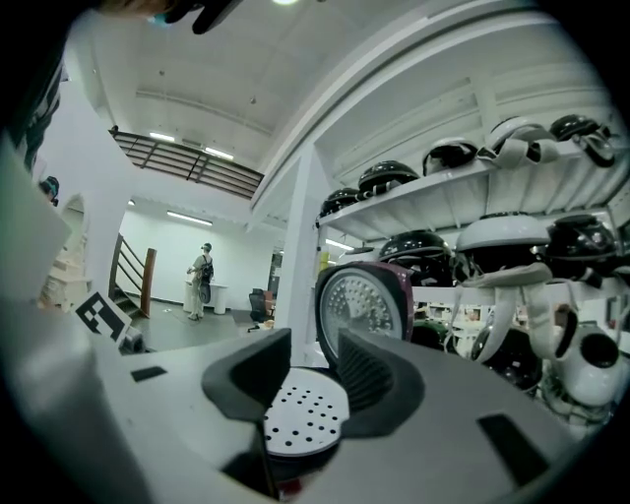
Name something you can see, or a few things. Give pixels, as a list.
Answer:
- plate (301, 418)
- raised lid (361, 305)

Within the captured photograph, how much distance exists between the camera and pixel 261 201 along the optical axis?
252.4 centimetres

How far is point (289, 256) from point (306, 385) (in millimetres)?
824

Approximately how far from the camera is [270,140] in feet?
14.25

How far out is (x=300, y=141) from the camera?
1423 mm

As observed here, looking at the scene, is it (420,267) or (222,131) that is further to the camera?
(222,131)

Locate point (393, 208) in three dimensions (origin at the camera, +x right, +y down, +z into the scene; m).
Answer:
(0.394, -0.239, 0.692)

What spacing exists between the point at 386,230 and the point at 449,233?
0.45 meters

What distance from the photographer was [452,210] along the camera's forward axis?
60.8 cm

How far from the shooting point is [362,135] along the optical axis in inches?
39.81

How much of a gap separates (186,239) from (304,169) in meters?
3.96

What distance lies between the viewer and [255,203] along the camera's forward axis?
116.06 inches

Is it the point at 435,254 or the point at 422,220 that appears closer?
the point at 435,254

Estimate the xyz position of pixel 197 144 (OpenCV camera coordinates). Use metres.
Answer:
(-4.564, -4.259, 4.002)

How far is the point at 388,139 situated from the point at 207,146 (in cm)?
642.3

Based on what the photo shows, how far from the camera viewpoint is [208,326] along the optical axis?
2.48m

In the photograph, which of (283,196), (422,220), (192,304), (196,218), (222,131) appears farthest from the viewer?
(222,131)

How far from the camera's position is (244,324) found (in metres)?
3.36
